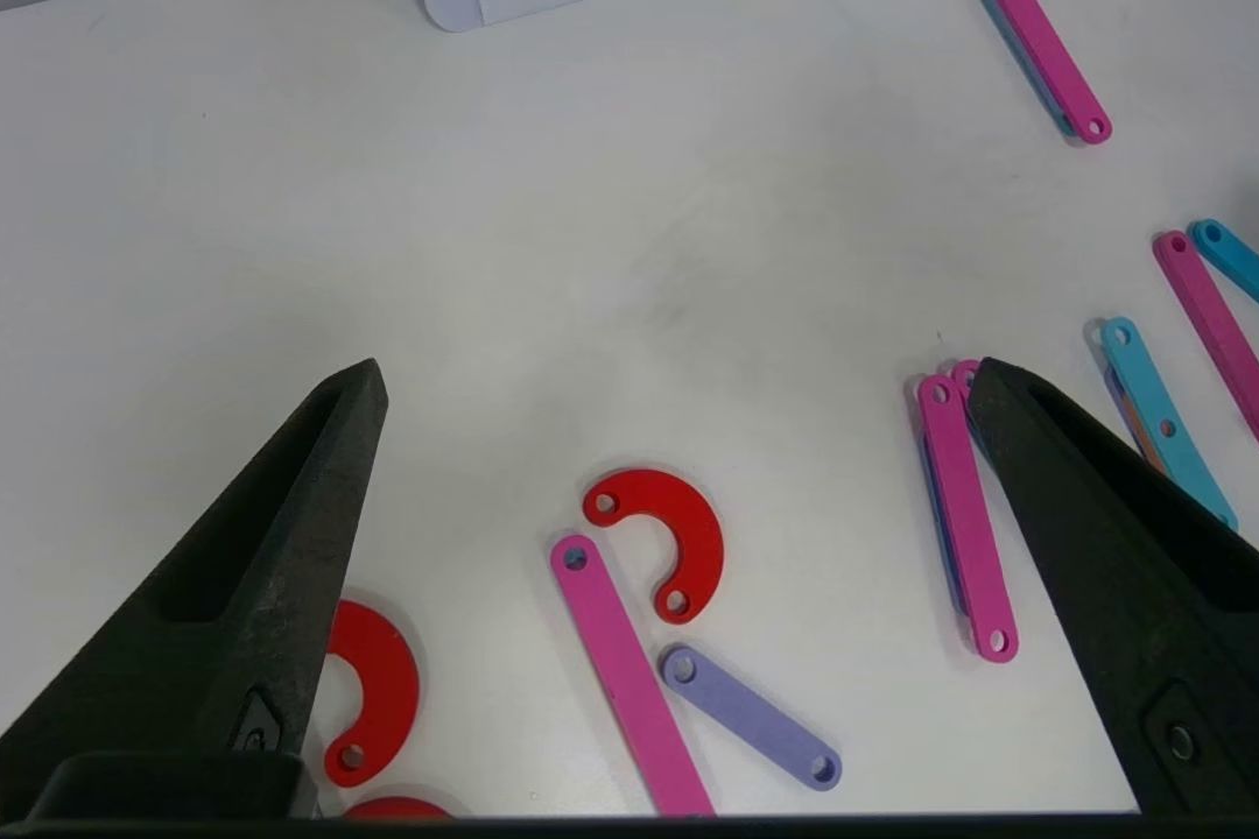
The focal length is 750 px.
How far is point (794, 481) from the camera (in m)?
0.34
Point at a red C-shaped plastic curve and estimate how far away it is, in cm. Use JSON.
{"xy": [367, 642], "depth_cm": 28.5}
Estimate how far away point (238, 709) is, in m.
0.07
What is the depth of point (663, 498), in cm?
32.1
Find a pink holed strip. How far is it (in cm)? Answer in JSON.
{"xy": [606, 630], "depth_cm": 30.0}
